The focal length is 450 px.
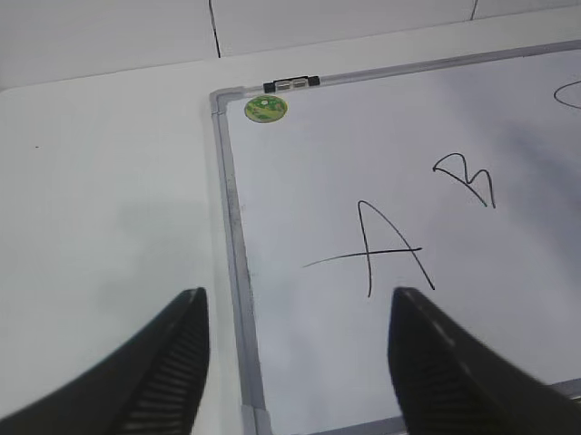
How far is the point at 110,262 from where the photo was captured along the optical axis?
43.6 cm

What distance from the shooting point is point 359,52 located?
25.71 inches

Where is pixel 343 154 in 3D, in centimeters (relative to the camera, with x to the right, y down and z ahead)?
(6.1, -5.5, 51.1)

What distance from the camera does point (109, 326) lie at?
1.292ft

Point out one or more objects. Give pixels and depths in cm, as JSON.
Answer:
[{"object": "green sticker", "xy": [265, 109], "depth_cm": 56.8}]

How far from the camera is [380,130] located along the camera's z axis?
53.3 centimetres

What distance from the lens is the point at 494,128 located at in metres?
0.53

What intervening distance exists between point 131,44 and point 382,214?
0.43 metres

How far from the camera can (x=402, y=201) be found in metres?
0.46

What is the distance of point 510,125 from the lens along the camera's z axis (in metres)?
0.53

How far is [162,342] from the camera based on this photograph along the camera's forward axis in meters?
0.09

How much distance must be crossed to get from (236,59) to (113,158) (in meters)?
0.24

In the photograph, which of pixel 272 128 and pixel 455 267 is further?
pixel 272 128

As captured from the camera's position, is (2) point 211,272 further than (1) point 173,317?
Yes

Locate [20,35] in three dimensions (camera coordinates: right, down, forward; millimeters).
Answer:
(-354, -219, 590)

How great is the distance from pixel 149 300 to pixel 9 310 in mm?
126

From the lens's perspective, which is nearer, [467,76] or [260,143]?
[260,143]

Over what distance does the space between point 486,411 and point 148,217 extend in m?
0.44
